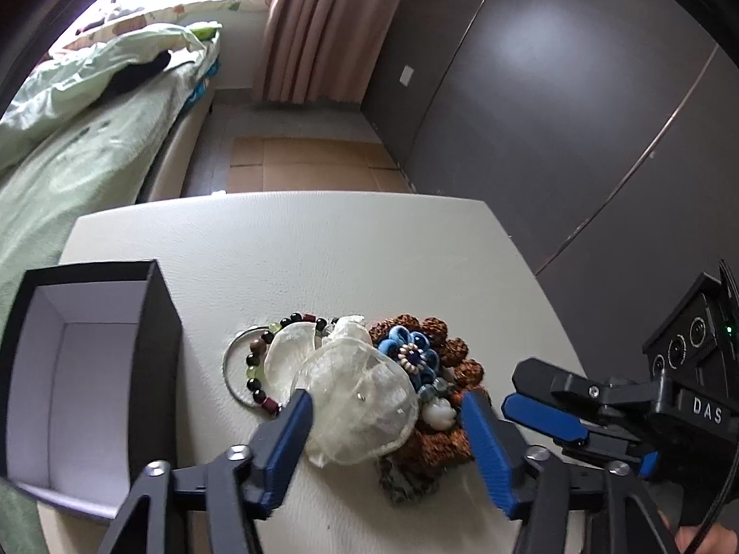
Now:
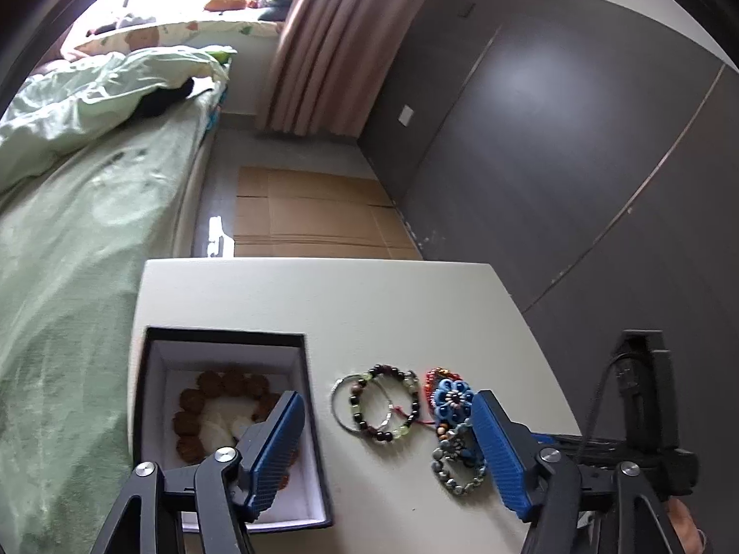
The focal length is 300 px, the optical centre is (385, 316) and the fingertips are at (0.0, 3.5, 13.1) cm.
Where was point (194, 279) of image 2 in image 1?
[113, 228]
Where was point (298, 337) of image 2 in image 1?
[148, 264]
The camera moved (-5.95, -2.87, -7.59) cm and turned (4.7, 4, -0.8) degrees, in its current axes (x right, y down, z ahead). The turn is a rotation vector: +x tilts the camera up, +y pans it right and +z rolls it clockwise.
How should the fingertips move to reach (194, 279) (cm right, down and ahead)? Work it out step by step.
Match in image 1: (113, 228)
Lens distortion: too large to triangulate
Depth ≈ 22.4 cm
Right of the camera ≈ -16.8 cm
Down from the camera ≈ -3.3 cm
From the fingertips = (right, down, depth) − fingertips = (-16.8, -3.3, 22.4) − (0.0, 3.5, 13.1) = (-16.8, -6.8, 9.3) cm
Would closing now pinch that exact spot? no
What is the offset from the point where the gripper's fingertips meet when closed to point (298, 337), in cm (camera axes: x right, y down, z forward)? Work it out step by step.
Match in image 1: (148, 264)
Lens distortion: too large to triangulate
Depth ≈ 17.4 cm
Right of the camera ≈ -5.2 cm
Down from the camera ≈ 1.2 cm
From the fingertips = (right, down, depth) − fingertips = (-5.2, 1.2, 17.4) − (0.0, 3.5, 13.1) = (-5.2, -2.3, 4.3) cm
Would closing now pinch that exact spot? no
